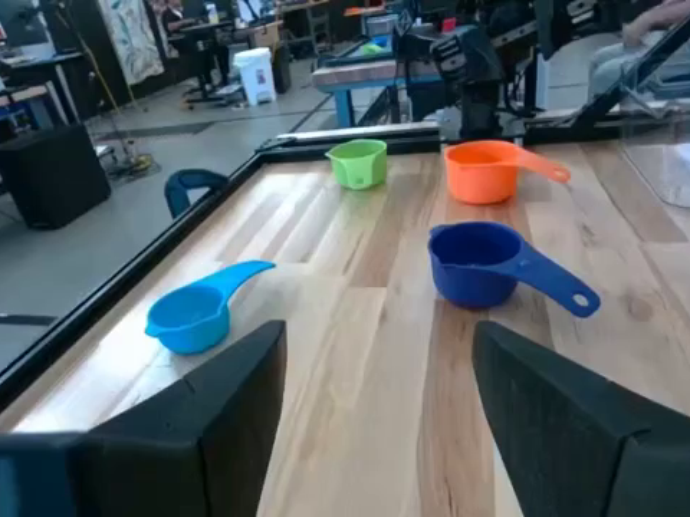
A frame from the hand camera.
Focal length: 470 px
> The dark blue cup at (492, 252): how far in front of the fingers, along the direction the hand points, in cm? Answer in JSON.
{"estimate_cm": 28.4}
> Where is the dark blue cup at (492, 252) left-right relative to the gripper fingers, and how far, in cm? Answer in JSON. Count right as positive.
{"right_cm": 11.7}
